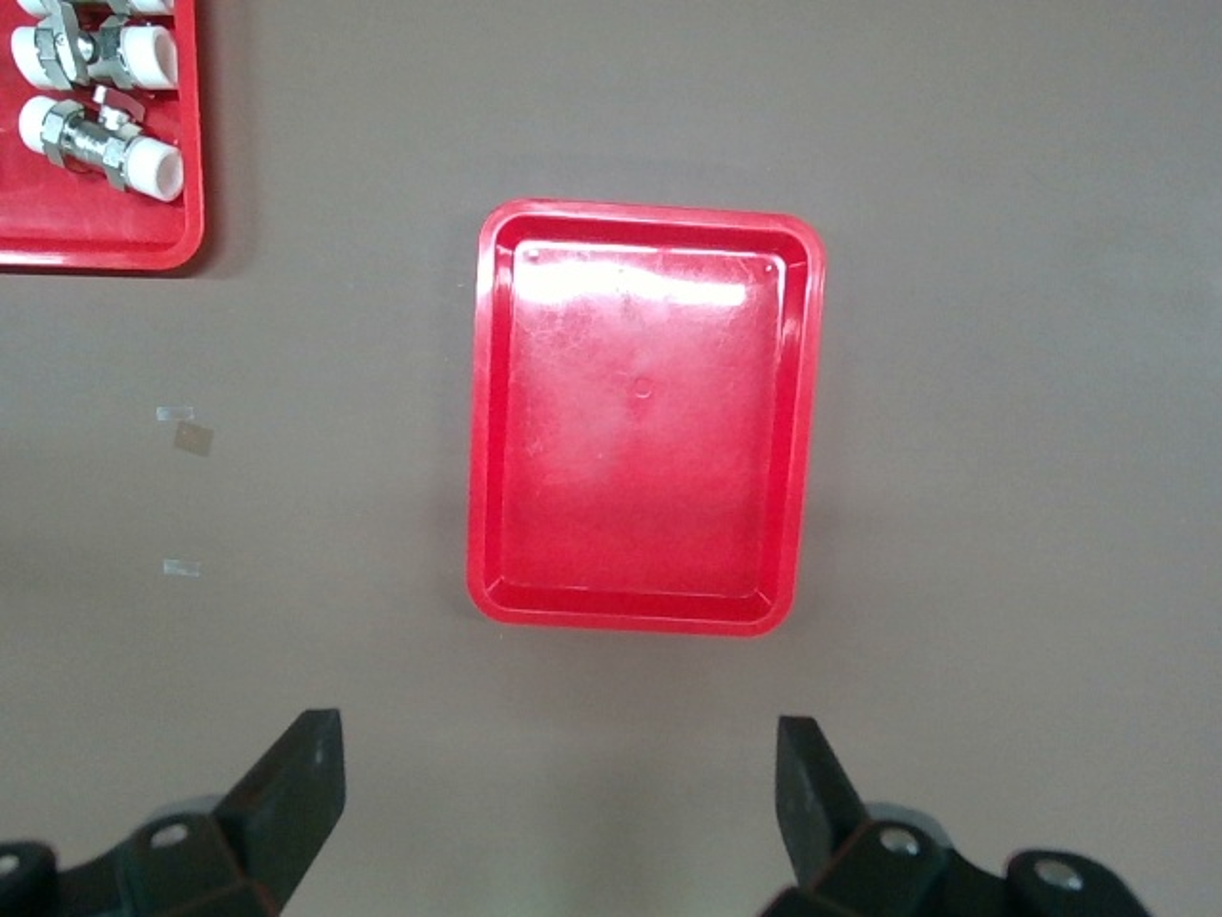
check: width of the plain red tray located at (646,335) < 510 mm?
Yes
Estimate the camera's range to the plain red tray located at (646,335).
597 mm
